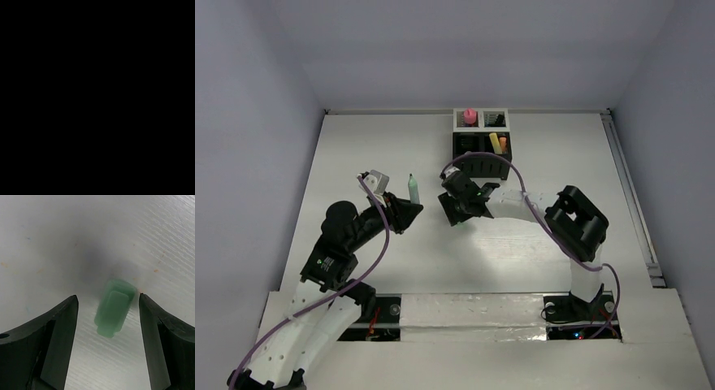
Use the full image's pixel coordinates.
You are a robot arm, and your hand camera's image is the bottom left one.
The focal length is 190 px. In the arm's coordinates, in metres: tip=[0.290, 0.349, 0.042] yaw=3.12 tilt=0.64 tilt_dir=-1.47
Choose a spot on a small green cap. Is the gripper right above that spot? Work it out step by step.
Small green cap: pixel (114, 307)
Where the gripper would land: (109, 295)
Gap right in the image ≈ 0.004 m
Gap up in the image ≈ -0.010 m
Image right, in the arm's axes = (cos(yaw), sin(yaw)) = (cos(3.12), sin(3.12)) = (-1.000, 0.022)
Image up, in the arm's axes = (-sin(yaw), cos(yaw)) = (-0.022, -1.000)
Move = gap right · image right + gap up · image up = 0.004 · (-1.000, 0.022) + (-0.010) · (-0.022, -1.000) = (-0.004, 0.010) m
New position = tip + move = (0.290, 0.349) + (-0.004, 0.010) = (0.286, 0.359) m
Distance to move = √((-0.004)² + 0.010²) = 0.011 m
Lined up (within 0.02 m)? 0.011 < 0.02, so yes
